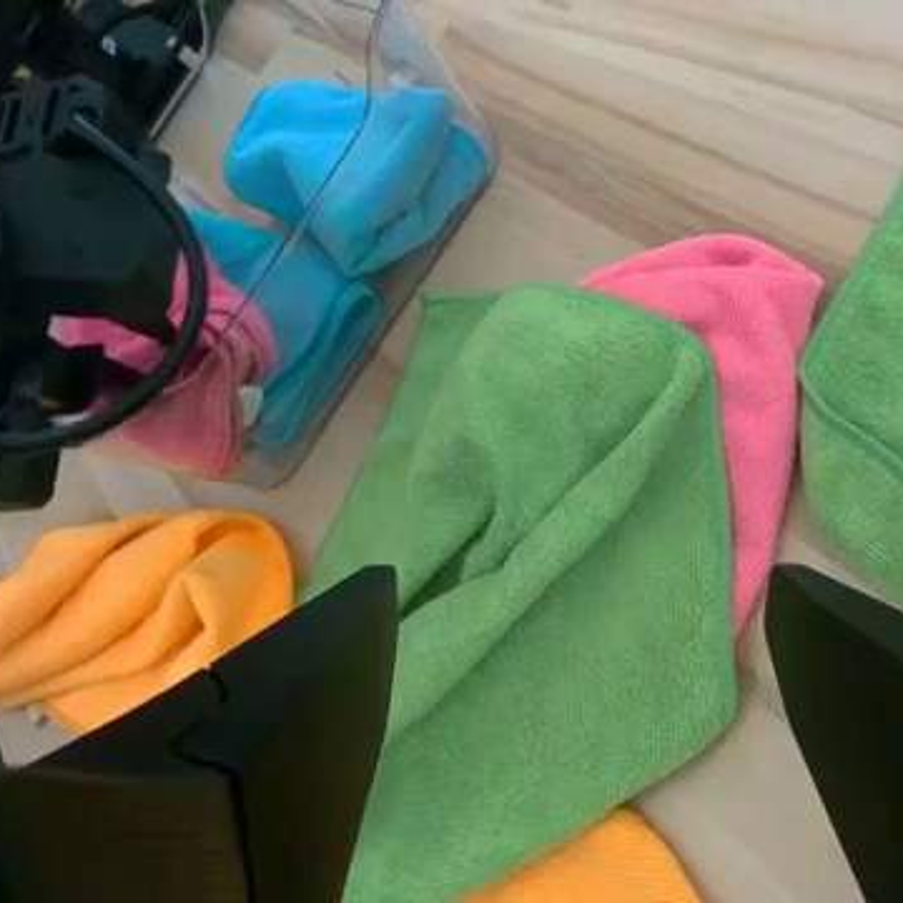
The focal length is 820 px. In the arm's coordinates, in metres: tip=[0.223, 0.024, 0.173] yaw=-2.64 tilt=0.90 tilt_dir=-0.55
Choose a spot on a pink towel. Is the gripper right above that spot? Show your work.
Pink towel: at (721, 284)
Where the gripper would land: (859, 700)
Error right in the picture ≈ -0.022 m
Error up in the picture ≈ 0.145 m
Picture right, in the arm's axes = (cos(yaw), sin(yaw)) = (cos(-2.64), sin(-2.64)) = (-0.877, -0.481)
Picture up, in the arm's axes = (-sin(yaw), cos(yaw)) = (0.481, -0.877)
Move = error right · picture right + error up · picture up = -0.022 · (-0.877, -0.481) + 0.145 · (0.481, -0.877) = (0.089, -0.117) m
New position = tip + move = (0.223, 0.024) + (0.089, -0.117) = (0.312, -0.093) m
Length of the move = √(0.089² + (-0.117)²) = 0.147 m
Lined up (within 0.02 m)? 0.147 ≥ 0.02, so no
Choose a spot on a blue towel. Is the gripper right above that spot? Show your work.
Blue towel: at (415, 166)
Where the gripper would land: (859, 700)
Error right in the picture ≈ -0.154 m
Error up in the picture ≈ 0.247 m
Picture right, in the arm's axes = (cos(yaw), sin(yaw)) = (cos(-2.64), sin(-2.64)) = (-0.877, -0.481)
Picture up, in the arm's axes = (-sin(yaw), cos(yaw)) = (0.481, -0.877)
Move = error right · picture right + error up · picture up = -0.154 · (-0.877, -0.481) + 0.247 · (0.481, -0.877) = (0.254, -0.143) m
New position = tip + move = (0.223, 0.024) + (0.254, -0.143) = (0.477, -0.119) m
Length of the move = √(0.254² + (-0.143)²) = 0.291 m
Lined up (within 0.02 m)? 0.291 ≥ 0.02, so no
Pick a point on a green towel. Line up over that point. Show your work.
Green towel: at (538, 502)
Where the gripper would land: (859, 700)
Error right in the picture ≈ -0.101 m
Error up in the picture ≈ 0.076 m
Picture right, in the arm's axes = (cos(yaw), sin(yaw)) = (cos(-2.64), sin(-2.64)) = (-0.877, -0.481)
Picture up, in the arm's axes = (-sin(yaw), cos(yaw)) = (0.481, -0.877)
Move = error right · picture right + error up · picture up = -0.101 · (-0.877, -0.481) + 0.076 · (0.481, -0.877) = (0.125, -0.018) m
New position = tip + move = (0.223, 0.024) + (0.125, -0.018) = (0.348, 0.006) m
Length of the move = √(0.125² + (-0.018)²) = 0.126 m
Already lined up (within 0.02 m)? 0.126 ≥ 0.02, so no
